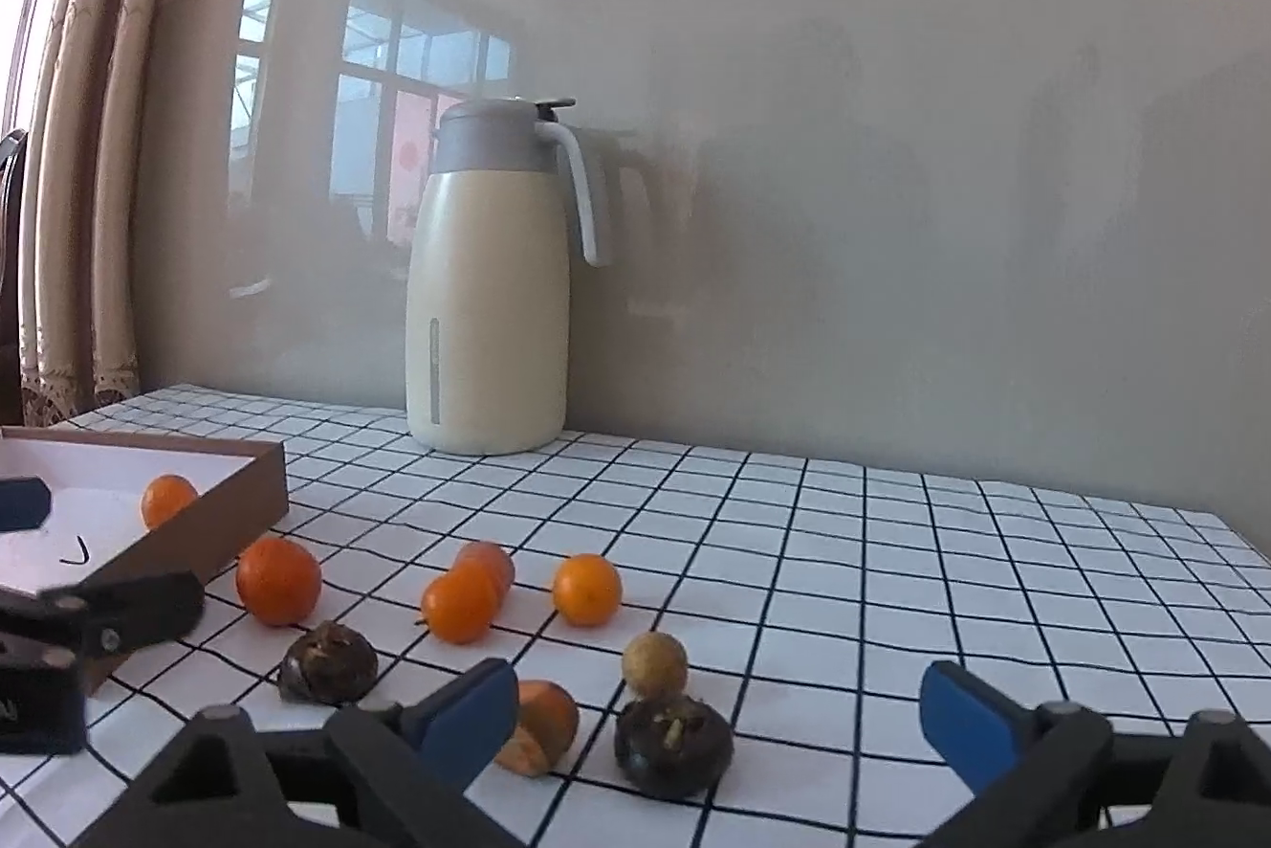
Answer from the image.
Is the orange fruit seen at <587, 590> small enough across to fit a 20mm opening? no
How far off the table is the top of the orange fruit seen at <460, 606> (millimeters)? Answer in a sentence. Its top is 28mm up.
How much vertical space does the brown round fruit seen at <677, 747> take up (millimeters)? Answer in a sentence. It stands 25mm high.
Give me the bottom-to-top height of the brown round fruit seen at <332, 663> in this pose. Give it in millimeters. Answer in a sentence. I'd say 24mm.
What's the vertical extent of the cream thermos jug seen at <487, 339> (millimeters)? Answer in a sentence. I'd say 259mm.
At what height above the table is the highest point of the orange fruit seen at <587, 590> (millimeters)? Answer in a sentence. It reaches 29mm.
